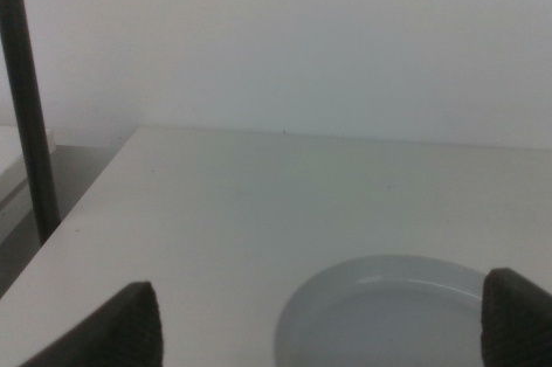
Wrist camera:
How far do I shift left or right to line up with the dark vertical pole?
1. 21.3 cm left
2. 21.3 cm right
1. 21.3 cm left
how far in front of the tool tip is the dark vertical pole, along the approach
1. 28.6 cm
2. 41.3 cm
1. 28.6 cm
